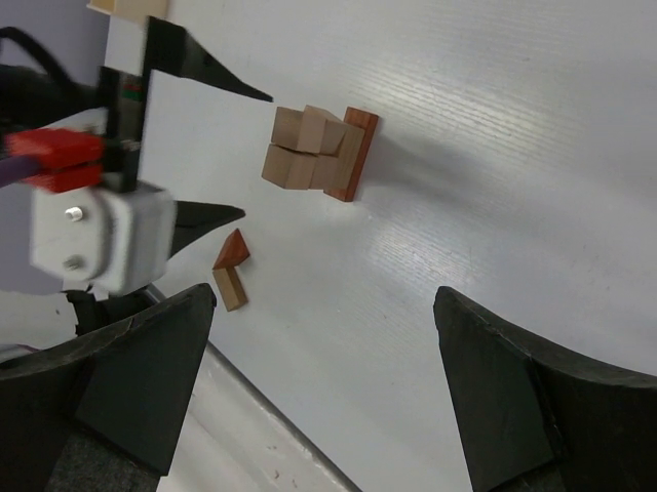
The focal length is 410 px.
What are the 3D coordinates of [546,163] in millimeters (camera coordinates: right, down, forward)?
(160, -62, 307)

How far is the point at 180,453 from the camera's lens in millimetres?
678

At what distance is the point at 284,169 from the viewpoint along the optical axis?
1.069ft

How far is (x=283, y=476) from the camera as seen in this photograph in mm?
508

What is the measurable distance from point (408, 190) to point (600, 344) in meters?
0.197

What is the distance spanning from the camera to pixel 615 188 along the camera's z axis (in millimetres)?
282

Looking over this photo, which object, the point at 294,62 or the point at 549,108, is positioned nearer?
the point at 549,108

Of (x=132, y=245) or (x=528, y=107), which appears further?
(x=528, y=107)

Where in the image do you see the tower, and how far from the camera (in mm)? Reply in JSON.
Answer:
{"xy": [319, 153], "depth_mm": 349}

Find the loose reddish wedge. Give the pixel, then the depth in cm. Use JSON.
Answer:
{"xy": [233, 251], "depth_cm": 50.3}

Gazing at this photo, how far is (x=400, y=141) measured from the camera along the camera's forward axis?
37.8 cm

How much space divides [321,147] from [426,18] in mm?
148

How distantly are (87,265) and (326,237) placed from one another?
0.304 m

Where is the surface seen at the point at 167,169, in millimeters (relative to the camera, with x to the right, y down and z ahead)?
(-257, -113, 612)

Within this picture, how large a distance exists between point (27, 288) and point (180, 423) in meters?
0.925

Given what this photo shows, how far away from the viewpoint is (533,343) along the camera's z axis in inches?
3.56

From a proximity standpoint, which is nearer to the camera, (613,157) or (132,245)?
(132,245)

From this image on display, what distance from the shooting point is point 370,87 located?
0.392m

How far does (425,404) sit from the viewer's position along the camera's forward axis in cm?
38.5
